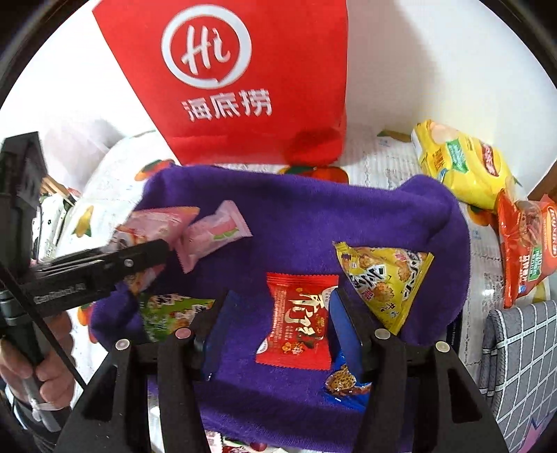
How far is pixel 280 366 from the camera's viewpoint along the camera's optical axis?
139mm

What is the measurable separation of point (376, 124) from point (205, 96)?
239mm

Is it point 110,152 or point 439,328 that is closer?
point 439,328

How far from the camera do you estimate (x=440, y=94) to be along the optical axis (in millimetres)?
181

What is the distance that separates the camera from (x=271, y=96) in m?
0.16

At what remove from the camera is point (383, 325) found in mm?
149

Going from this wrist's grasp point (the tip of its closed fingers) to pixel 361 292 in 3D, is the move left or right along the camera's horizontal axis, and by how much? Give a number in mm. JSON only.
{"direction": "right", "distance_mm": 56}

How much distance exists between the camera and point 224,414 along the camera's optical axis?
0.12 m

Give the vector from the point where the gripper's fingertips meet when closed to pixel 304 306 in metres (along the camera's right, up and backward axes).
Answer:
(0.014, -0.014, -0.019)

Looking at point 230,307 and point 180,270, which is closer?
point 230,307

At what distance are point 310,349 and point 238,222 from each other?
4.80 inches

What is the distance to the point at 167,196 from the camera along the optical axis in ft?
0.72

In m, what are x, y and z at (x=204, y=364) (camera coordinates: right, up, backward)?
(-0.028, -0.045, -0.063)

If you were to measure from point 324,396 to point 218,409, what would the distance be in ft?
0.27

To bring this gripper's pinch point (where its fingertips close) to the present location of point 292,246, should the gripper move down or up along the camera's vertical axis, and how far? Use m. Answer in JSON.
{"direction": "up", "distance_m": 0.028}

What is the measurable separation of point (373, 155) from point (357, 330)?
23.4 cm

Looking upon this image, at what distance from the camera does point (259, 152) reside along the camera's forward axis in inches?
8.91

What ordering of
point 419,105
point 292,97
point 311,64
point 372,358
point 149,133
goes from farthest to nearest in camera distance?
1. point 149,133
2. point 419,105
3. point 292,97
4. point 311,64
5. point 372,358

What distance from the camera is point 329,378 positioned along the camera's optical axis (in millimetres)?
132

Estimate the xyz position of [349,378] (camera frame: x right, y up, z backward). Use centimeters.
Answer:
(4.9, -10.4, -12.7)

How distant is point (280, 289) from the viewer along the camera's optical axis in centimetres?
15.7

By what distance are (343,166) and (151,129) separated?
390 mm

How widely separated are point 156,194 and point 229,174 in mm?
96

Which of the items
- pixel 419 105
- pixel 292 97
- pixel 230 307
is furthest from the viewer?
pixel 419 105

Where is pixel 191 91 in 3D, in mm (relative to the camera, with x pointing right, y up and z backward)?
(-87, 139, -157)

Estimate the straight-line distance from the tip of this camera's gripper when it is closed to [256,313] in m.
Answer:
0.05

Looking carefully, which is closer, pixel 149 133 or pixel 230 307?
pixel 230 307
